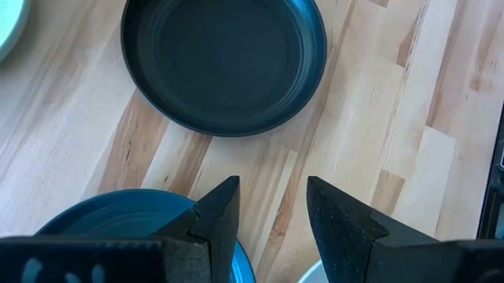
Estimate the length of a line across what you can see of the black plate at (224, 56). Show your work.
True size ≈ 18.6 cm
Edges: (128, 67), (323, 67)
Size in pixels = 323 − 128 = 195 px
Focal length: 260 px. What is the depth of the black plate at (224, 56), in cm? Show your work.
Depth = focal length × true size ÷ size in pixels = 260 × 18.6 ÷ 195 = 24.8 cm
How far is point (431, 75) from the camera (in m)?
0.308
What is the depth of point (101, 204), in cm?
20.8
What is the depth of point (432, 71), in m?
0.308
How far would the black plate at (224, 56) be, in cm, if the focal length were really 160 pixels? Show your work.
Depth = focal length × true size ÷ size in pixels = 160 × 18.6 ÷ 195 = 15.3 cm
